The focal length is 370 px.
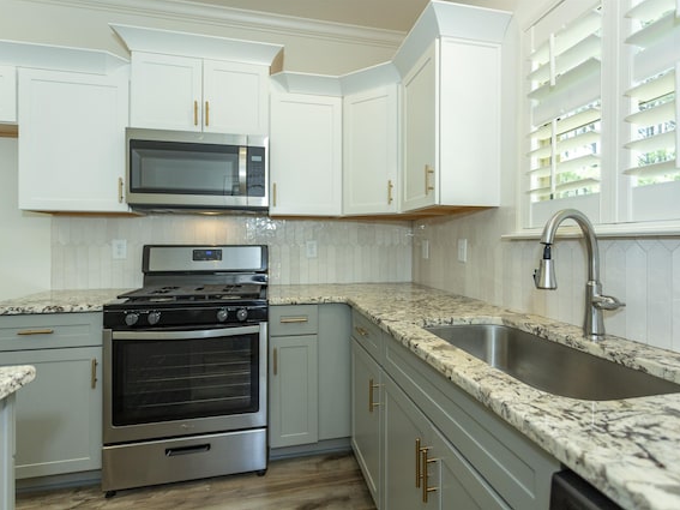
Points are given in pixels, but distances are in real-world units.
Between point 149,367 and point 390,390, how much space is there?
1237 millimetres

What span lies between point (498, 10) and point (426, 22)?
1.16ft

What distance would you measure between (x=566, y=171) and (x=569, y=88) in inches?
11.6

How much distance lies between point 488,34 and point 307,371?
6.33 feet

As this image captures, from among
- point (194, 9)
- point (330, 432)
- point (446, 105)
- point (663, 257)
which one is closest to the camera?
point (663, 257)

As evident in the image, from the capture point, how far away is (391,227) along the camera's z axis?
9.25 ft

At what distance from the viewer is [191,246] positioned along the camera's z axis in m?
2.46

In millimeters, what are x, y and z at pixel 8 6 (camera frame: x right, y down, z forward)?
(-2016, -1516, 2359)

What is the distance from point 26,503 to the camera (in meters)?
1.83

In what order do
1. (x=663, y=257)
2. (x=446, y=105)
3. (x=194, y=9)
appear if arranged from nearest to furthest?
(x=663, y=257) < (x=446, y=105) < (x=194, y=9)

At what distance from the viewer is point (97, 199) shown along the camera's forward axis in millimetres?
2149

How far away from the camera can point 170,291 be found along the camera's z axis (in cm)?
220

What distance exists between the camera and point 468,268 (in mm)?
2003

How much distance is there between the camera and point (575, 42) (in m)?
1.28

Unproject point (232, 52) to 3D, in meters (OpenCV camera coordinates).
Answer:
(-0.62, -1.18, 2.18)

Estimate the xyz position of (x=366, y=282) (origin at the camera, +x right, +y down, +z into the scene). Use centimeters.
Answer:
(20, 21, 276)

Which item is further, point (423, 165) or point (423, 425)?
point (423, 165)

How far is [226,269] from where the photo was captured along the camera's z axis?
2.49 metres

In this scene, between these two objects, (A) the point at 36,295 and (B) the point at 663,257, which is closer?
(B) the point at 663,257

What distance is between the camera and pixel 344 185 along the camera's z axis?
2404mm

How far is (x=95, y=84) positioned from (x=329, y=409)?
2.24 metres

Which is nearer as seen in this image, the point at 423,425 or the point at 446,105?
the point at 423,425

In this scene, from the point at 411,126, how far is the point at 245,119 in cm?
100
